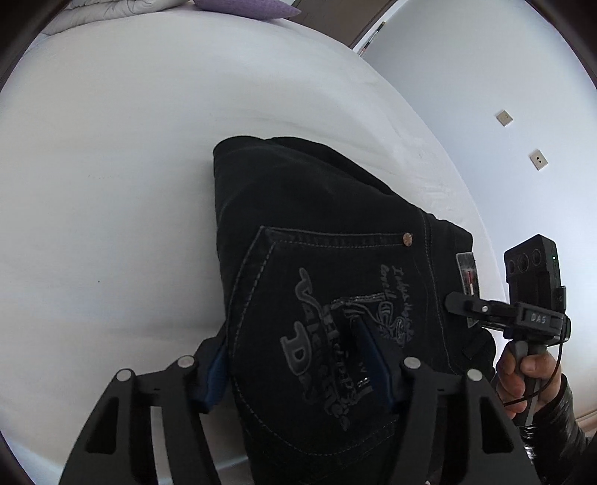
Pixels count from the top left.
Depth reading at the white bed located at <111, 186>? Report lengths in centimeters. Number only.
10.4

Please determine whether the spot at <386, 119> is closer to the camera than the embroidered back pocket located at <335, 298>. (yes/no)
no

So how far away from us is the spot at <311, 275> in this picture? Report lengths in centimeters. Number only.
10.8

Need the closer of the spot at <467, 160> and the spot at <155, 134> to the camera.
spot at <155, 134>

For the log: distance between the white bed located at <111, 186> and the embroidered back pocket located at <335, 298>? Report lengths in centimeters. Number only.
15.1

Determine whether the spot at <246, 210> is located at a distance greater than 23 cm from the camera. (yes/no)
no

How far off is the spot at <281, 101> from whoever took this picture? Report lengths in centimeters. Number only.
21.9

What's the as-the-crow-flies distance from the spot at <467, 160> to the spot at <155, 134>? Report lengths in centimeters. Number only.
143.9

